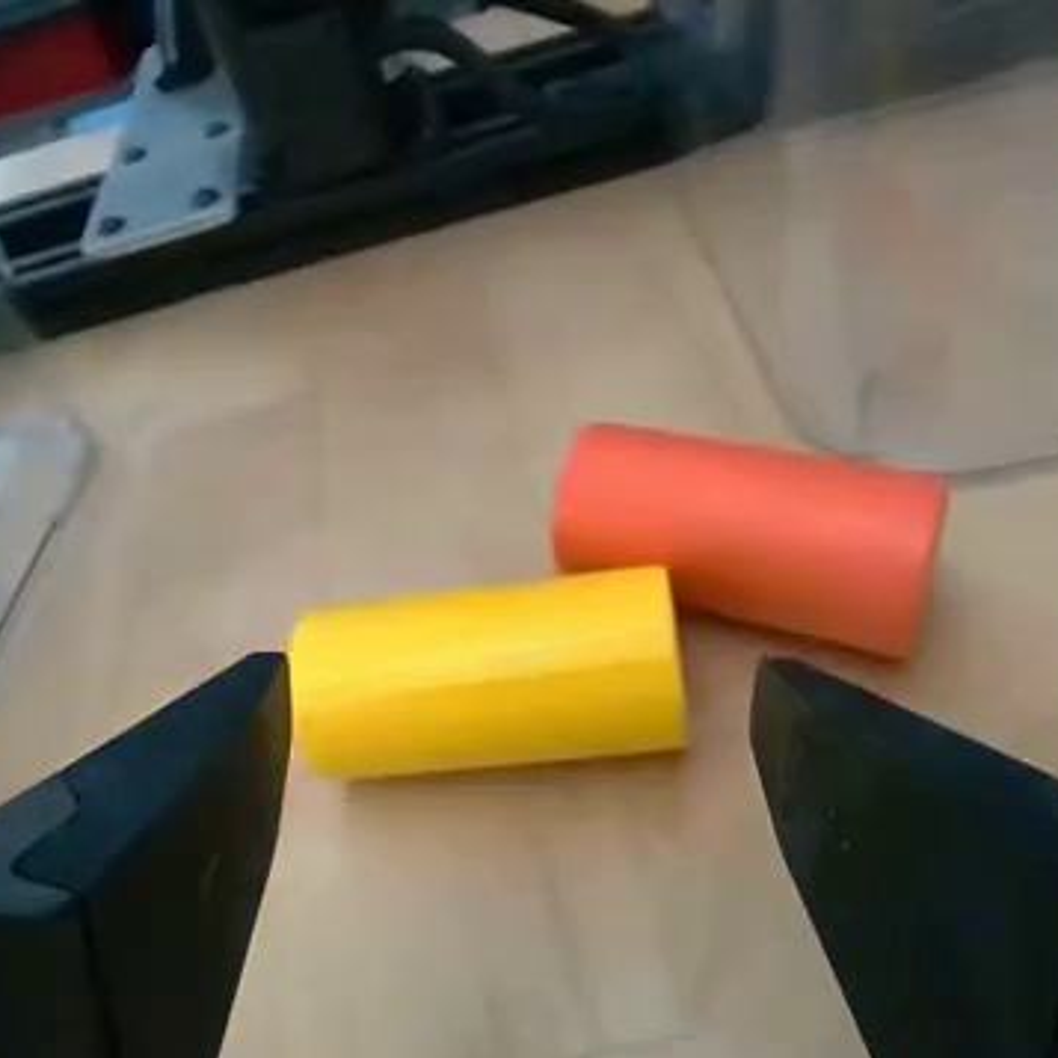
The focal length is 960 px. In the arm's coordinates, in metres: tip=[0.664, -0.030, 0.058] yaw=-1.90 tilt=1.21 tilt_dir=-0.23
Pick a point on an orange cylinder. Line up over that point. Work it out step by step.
Orange cylinder: at (760, 534)
Going straight down, the gripper lands at: (599, 917)
Error right in the image: about 0.035 m
Error up in the image: about 0.046 m
Image right, in the arm's axes = (cos(yaw), sin(yaw)) = (cos(-1.90), sin(-1.90)) = (-0.323, -0.946)
Image up, in the arm's axes = (-sin(yaw), cos(yaw)) = (0.946, -0.323)
Move = error right * image right + error up * image up = 0.035 * (-0.323, -0.946) + 0.046 * (0.946, -0.323) = (0.032, -0.048) m
New position = tip + move = (0.664, -0.030) + (0.032, -0.048) = (0.696, -0.078) m
Length of the move = sqrt(0.032^2 + (-0.048)^2) = 0.058 m
Lined up to begin with (within 0.02 m)? 0.058 >= 0.02, so no
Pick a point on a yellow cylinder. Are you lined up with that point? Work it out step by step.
Yellow cylinder: at (493, 674)
Going straight down, the gripper lands at: (599, 917)
Error right in the image: about -0.009 m
Error up in the image: about 0.027 m
Image right, in the arm's axes = (cos(yaw), sin(yaw)) = (cos(-1.90), sin(-1.90)) = (-0.323, -0.946)
Image up, in the arm's axes = (-sin(yaw), cos(yaw)) = (0.946, -0.323)
Move = error right * image right + error up * image up = -0.009 * (-0.323, -0.946) + 0.027 * (0.946, -0.323) = (0.028, 0.000) m
New position = tip + move = (0.664, -0.030) + (0.028, 0.000) = (0.692, -0.030) m
Length of the move = sqrt(0.028^2 + 0.000^2) = 0.028 m
Lined up (within 0.02 m)? 0.028 >= 0.02, so no
